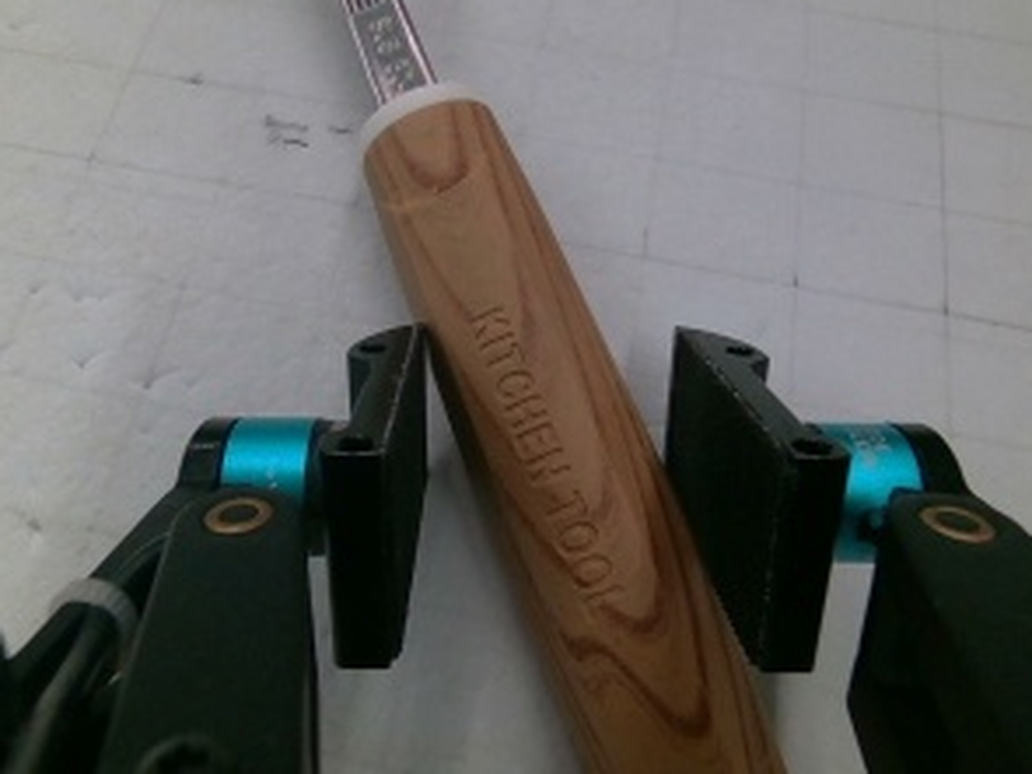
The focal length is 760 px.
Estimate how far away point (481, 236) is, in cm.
9.5
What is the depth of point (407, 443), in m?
0.082
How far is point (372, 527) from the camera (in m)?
0.070
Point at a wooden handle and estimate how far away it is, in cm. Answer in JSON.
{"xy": [627, 621], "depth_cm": 8.3}
